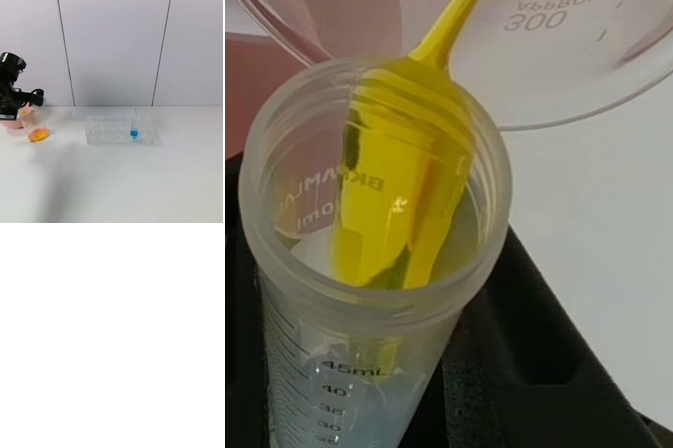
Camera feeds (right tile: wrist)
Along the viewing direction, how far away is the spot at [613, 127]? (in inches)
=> 9.7
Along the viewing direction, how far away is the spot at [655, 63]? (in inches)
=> 3.6
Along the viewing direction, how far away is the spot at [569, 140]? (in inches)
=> 10.2
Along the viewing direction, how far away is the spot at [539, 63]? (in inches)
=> 4.5
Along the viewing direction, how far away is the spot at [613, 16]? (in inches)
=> 4.3
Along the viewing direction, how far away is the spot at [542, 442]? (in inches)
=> 3.0
